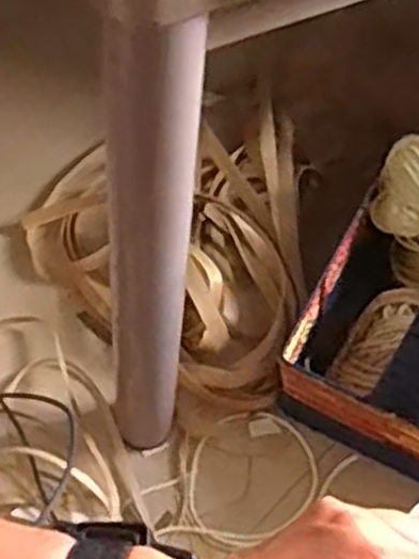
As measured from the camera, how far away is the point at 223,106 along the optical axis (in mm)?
1335

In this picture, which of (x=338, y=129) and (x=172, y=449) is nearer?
(x=172, y=449)

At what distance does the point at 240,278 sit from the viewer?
1.162m

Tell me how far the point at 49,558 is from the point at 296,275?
2.975ft

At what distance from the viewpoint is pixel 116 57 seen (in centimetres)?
50.4

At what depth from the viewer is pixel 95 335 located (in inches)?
42.47

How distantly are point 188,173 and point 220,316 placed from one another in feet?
1.421

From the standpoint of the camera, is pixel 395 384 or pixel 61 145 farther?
pixel 61 145

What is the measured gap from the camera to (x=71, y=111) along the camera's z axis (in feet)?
4.176

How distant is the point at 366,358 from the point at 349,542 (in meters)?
0.682

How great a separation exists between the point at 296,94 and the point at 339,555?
1206 mm

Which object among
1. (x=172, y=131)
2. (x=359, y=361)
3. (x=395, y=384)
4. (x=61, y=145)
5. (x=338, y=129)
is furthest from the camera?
(x=338, y=129)

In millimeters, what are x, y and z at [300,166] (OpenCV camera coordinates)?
(136, -171, 1190)

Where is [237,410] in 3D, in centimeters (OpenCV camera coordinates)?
(3.3, 15.7, 100.0)

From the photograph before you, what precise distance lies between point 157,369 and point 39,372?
23.7 centimetres

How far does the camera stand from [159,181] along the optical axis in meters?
0.602

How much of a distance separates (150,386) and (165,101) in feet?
1.413

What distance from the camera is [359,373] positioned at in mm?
969

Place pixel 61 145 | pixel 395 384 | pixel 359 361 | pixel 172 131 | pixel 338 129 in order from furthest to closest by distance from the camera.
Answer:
pixel 338 129 → pixel 61 145 → pixel 359 361 → pixel 395 384 → pixel 172 131

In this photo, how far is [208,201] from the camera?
1.123m

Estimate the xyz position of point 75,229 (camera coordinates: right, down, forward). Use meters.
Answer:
(-0.195, -0.073, 1.145)

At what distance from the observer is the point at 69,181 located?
1192 mm
